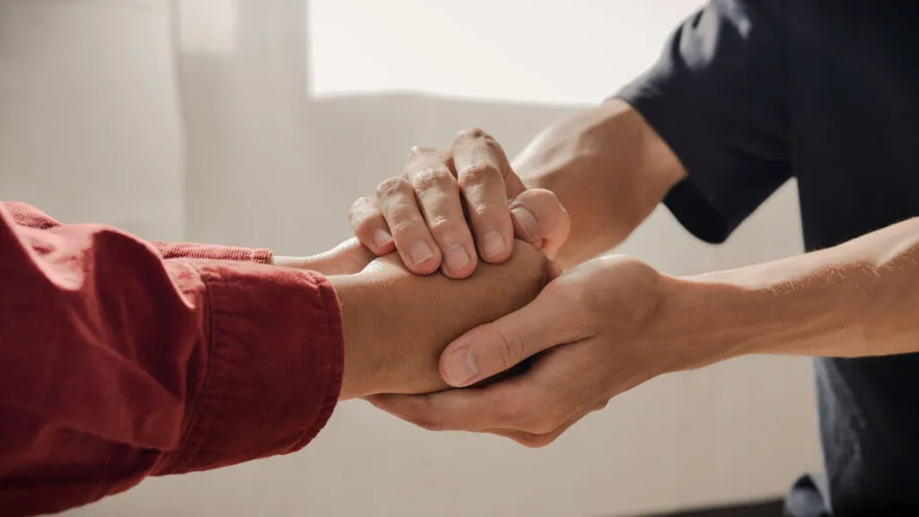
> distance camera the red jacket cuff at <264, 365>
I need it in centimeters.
53.5 centimeters.
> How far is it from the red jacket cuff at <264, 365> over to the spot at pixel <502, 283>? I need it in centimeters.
I'd say 22.5 centimeters.
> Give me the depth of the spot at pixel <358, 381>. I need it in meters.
I'd say 0.626 meters.
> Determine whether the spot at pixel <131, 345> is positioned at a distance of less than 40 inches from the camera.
yes
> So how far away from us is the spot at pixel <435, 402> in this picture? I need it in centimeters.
It's roughly 66.4 centimeters from the lens.
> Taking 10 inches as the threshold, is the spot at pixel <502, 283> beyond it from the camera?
yes
